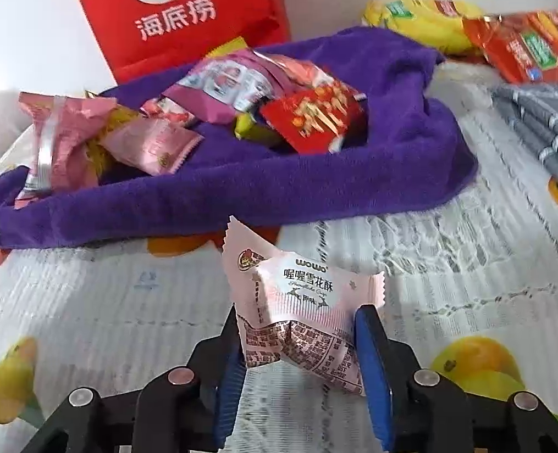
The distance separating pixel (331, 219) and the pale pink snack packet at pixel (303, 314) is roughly 8.2 cm.
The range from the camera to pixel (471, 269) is 13.9 cm.
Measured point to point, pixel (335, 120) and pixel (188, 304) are 13.7 cm apart.
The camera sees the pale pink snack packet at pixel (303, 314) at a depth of 10.5 cm.
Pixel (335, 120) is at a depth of 20.0 cm.
